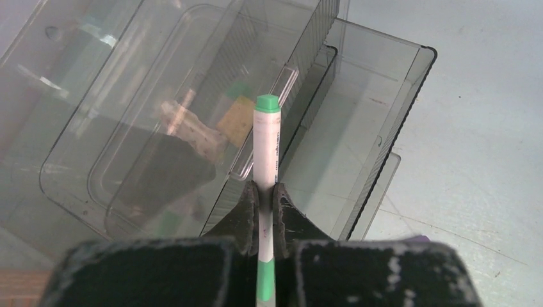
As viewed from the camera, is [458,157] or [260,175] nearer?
[260,175]

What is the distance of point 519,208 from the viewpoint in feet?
0.854

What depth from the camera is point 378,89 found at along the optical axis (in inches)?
12.05

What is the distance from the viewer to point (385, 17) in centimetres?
32.3

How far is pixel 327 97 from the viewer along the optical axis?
1.028 ft

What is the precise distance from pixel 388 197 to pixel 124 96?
275 mm

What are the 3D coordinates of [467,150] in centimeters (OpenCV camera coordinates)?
(19.9, -0.4, 27.8)

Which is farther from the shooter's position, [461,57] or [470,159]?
[461,57]

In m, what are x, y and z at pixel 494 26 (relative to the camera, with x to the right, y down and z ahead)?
(0.244, -0.141, 0.300)

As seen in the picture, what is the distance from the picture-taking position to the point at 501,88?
0.937 feet

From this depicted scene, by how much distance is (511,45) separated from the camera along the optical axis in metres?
0.293

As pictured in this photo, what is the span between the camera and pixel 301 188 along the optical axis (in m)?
0.296

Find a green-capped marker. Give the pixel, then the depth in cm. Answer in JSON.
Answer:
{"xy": [267, 141], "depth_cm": 13.2}

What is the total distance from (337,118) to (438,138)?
105mm

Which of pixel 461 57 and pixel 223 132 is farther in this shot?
pixel 461 57

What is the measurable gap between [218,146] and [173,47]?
0.481ft

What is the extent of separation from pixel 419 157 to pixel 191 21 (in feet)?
0.878

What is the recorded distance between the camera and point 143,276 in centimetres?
3.2
